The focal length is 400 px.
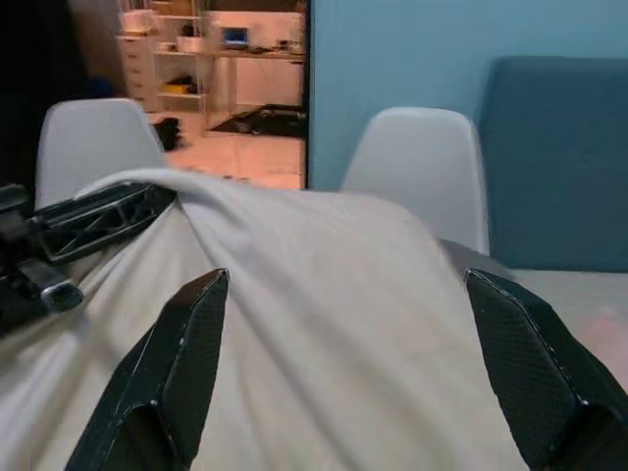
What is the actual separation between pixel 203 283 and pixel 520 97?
2.957ft

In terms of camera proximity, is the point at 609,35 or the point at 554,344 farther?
the point at 609,35

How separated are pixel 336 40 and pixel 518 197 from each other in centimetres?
53.5

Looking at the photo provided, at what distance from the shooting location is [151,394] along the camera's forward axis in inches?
2.71

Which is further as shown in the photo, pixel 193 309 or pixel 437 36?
pixel 437 36

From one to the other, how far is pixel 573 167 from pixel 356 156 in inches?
18.25

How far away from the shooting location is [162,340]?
0.079m

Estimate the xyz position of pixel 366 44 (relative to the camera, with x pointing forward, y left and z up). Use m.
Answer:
(0.869, -0.113, 0.404)

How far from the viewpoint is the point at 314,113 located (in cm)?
94.7

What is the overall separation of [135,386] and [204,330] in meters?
0.022

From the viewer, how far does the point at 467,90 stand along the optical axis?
0.873 m

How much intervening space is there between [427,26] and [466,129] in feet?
0.756

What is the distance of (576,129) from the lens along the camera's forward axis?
2.705ft

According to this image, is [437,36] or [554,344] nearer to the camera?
[554,344]

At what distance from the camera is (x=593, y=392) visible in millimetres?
68

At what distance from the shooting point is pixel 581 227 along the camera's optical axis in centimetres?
88.8

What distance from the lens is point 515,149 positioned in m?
0.858

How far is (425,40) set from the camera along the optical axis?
850 millimetres

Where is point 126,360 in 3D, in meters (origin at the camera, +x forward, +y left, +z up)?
(0.077, 0.037, -0.025)

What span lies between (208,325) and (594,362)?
8.1 cm

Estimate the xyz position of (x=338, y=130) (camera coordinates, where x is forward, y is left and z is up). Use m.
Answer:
(0.954, -0.056, 0.237)
